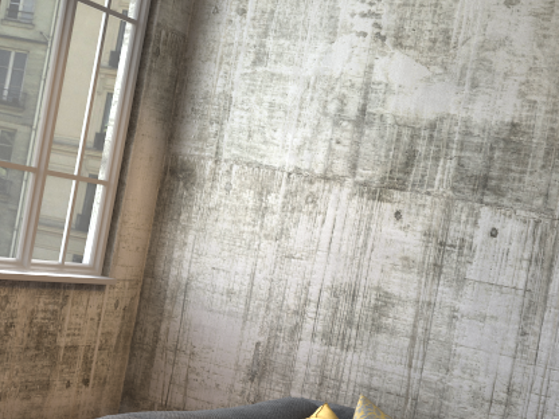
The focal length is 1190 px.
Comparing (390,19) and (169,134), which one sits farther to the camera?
(169,134)

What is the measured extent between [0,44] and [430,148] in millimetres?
2601

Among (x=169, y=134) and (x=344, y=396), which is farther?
(x=169, y=134)

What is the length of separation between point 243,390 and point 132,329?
0.93 m

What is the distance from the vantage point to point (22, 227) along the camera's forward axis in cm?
688

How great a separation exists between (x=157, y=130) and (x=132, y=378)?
1675 millimetres

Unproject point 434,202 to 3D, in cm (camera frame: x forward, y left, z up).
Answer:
(720, -93, 4)

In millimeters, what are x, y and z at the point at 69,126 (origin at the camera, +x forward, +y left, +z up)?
(7134, 1265, 496)

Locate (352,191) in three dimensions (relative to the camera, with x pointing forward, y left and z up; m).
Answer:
(7.43, -0.45, 0.11)

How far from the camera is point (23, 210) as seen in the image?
6864 millimetres

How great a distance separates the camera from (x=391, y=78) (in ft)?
24.2

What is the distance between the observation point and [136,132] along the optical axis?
767 cm

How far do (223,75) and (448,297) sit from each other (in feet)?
6.91

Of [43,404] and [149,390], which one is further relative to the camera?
[149,390]

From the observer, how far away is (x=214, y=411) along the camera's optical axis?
423cm

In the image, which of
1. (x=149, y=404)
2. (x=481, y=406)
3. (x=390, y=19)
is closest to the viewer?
(x=481, y=406)

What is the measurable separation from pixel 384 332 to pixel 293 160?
125 cm

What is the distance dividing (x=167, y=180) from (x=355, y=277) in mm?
1506

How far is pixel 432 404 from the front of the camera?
7.10 m

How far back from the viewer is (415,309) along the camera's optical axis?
7.19m

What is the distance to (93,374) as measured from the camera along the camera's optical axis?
25.2 feet

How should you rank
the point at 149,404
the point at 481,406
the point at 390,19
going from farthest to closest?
1. the point at 149,404
2. the point at 390,19
3. the point at 481,406

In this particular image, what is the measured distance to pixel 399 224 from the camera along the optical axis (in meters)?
7.28
